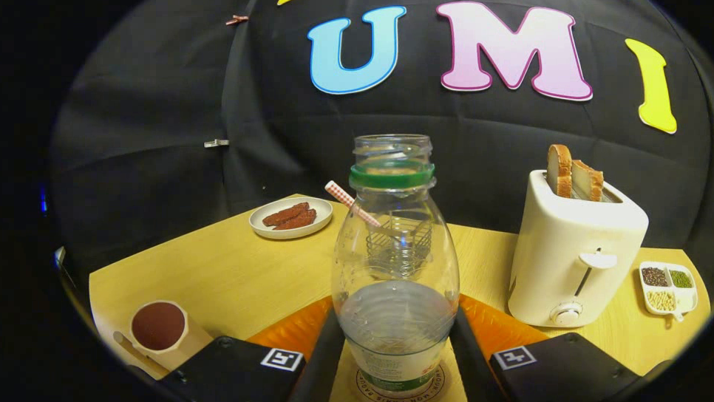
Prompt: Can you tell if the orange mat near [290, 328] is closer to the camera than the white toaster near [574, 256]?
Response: yes

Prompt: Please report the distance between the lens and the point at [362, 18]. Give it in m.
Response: 0.508 m

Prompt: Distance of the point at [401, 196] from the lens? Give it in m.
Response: 0.090 m

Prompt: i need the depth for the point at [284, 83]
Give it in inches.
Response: 29.1 in

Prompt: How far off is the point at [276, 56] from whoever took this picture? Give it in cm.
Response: 73.1 cm

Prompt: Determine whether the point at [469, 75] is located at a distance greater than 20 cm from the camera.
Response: yes

